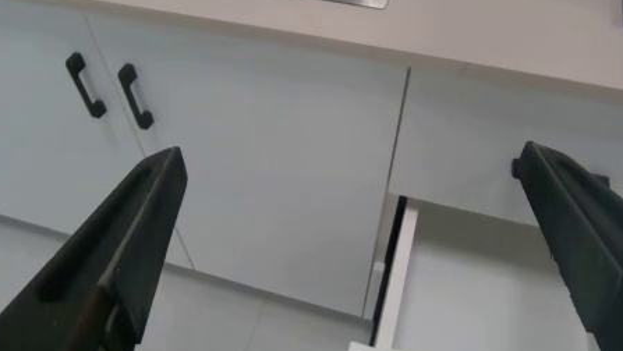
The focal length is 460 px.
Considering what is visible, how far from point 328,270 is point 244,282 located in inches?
9.32

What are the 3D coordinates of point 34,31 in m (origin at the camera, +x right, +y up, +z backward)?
(-0.350, 0.182, -0.578)

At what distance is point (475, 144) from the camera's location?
0.521m

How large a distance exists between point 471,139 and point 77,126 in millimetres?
586

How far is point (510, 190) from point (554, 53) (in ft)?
0.601

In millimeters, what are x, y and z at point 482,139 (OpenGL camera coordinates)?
(195, 40, -513)

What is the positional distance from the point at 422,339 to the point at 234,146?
39.6 cm

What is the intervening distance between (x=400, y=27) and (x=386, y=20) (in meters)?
0.018

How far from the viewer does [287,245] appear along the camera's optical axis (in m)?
0.822

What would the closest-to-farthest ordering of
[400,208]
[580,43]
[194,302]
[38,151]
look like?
[580,43], [400,208], [38,151], [194,302]

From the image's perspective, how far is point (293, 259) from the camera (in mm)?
858

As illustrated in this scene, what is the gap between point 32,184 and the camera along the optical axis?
915 millimetres

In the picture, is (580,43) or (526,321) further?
(526,321)

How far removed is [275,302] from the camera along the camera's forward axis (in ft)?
3.568

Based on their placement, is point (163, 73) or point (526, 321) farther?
point (526, 321)

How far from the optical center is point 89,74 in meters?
0.612

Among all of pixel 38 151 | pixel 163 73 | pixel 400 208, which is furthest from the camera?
pixel 38 151

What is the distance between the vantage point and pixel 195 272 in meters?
1.133

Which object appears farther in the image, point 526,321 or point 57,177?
point 57,177

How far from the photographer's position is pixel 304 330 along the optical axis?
1.047 meters

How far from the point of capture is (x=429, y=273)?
0.740 metres

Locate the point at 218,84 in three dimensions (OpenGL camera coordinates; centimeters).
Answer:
(-11.4, 11.1, -56.1)

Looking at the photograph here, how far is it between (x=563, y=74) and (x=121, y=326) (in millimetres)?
448
